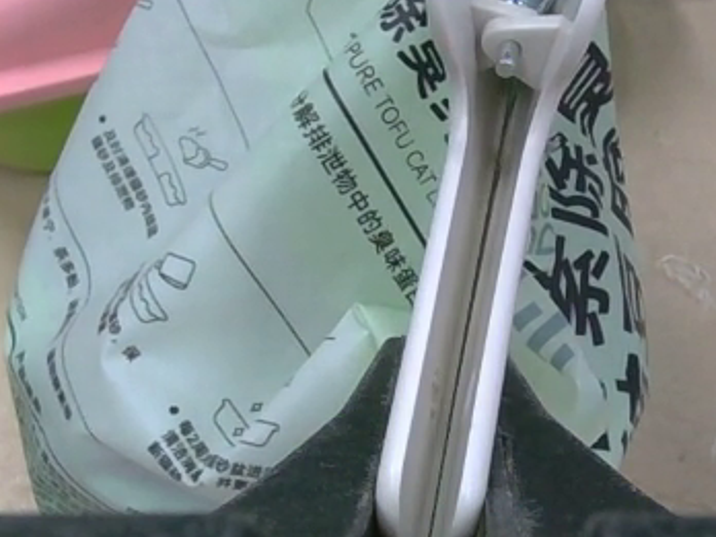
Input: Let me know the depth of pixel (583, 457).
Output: 91 mm.
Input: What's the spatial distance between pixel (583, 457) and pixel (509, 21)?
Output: 54 mm.
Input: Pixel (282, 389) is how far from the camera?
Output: 186 mm.
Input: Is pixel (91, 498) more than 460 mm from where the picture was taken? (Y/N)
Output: N.
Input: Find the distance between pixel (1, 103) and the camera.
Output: 319 mm.
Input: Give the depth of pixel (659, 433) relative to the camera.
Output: 318 mm.
